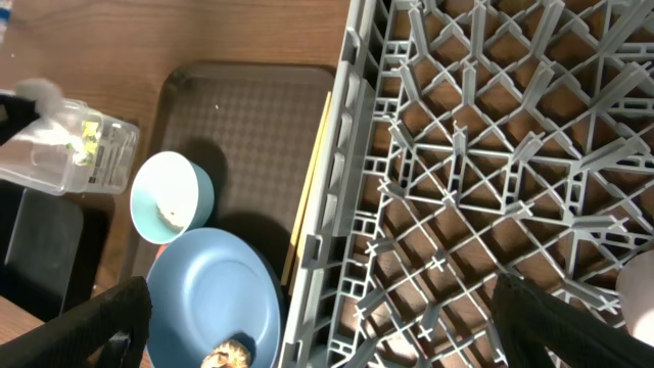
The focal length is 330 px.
Straight-line range from the fingertips to the plate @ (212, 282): 380 millimeters.
